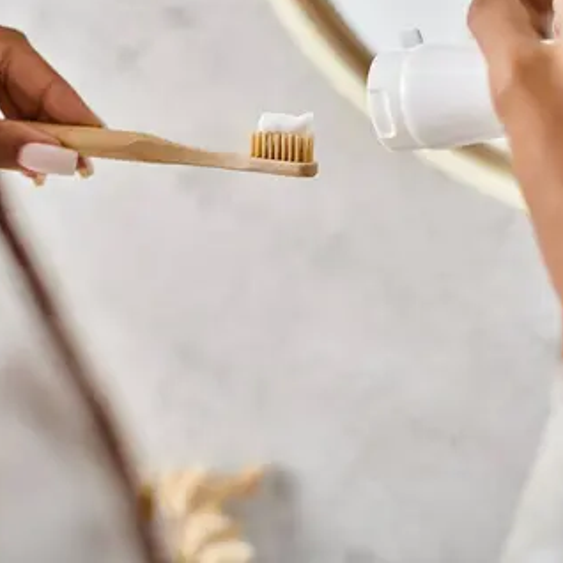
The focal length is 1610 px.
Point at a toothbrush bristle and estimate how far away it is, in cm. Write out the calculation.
Location: (284, 147)
Edge pixels: (252, 144), (314, 149)
Size in pixels = √((314 − 252)² + (149 − 144)²) = 62 px
Real size ≈ 2.6 cm
Distance = focal length × real size ÷ size in pixels = 1610 × 2.6 ÷ 62 = 67.5 cm
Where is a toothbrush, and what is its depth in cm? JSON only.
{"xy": [128, 146], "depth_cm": 61.3}
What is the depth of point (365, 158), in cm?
80.3
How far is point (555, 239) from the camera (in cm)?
48.9
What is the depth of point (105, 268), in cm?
86.2
